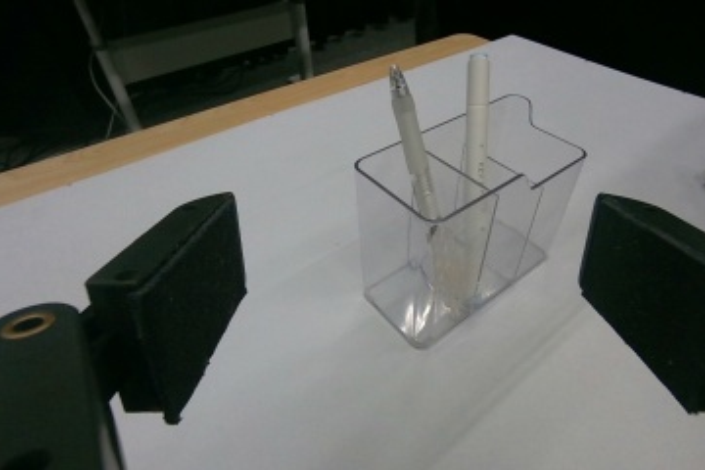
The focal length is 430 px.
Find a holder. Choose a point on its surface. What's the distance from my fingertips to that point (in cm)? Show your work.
Where the fingertips would meet: at (400, 216), depth ≈ 10.8 cm
Holder: at (443, 261), depth ≈ 20.5 cm
Ahead = object depth - fingertip depth = 20.5 - 10.8 = 9.7 cm
Right of the fingertips ≈ 2.5 cm
Down from the fingertips ≈ 1.7 cm
Total distance = √(ahead² + right² + down²) = √(9.7² + 2.5² + 1.7²) = 10.2 cm
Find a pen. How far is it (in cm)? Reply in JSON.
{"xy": [404, 104], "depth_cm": 21.6}
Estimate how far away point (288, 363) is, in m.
0.249
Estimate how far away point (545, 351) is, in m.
0.251
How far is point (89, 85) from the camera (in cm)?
161.9
